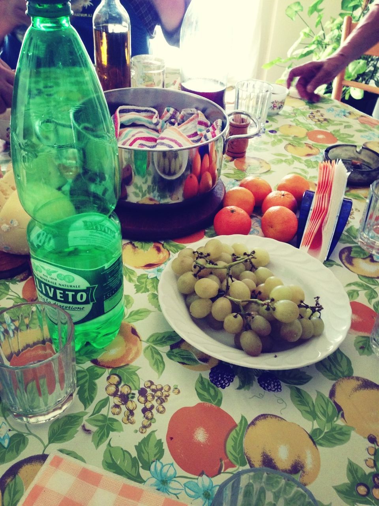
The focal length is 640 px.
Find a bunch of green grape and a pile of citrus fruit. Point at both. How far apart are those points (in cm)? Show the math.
Bunch of green grape: at (244, 296), depth ~ 75.6 cm
Pile of citrus fruit: at (268, 203), depth ~ 98.8 cm
Gap in the image plane ~ 14.0 cm
Depth gap = 98.8 - 75.6 = 23.2 cm
Straight-line distance = sqrt(gap in the image plane**2 + depth gap**2) = sqrt(14.0**2 + 23.2**2) = 27.1 cm
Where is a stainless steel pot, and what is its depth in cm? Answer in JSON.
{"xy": [176, 162], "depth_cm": 85.1}
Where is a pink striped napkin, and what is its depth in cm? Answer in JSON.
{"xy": [162, 127], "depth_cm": 100.6}
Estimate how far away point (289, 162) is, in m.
1.172
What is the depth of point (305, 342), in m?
0.758
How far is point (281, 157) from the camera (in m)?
1.187
